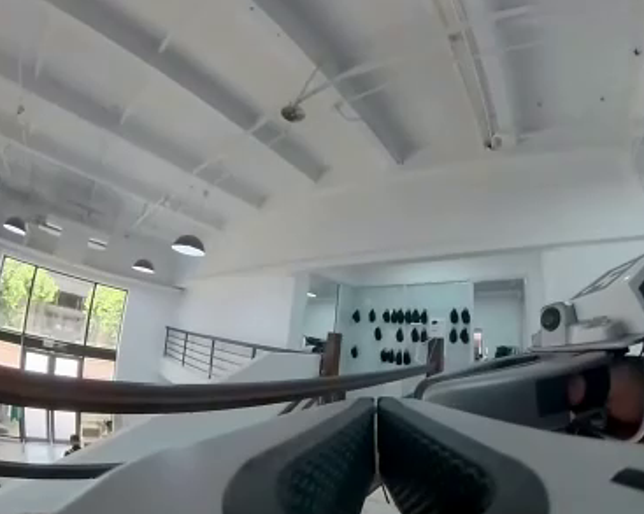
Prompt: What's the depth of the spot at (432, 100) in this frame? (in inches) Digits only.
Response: 97.3

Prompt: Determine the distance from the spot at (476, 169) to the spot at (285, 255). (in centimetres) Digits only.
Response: 308.2

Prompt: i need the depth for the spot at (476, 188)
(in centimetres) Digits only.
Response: 263.4

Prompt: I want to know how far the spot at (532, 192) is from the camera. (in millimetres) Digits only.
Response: 2191

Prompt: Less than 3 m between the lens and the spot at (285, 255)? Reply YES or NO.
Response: NO

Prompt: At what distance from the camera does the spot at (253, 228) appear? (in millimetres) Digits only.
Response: 5235

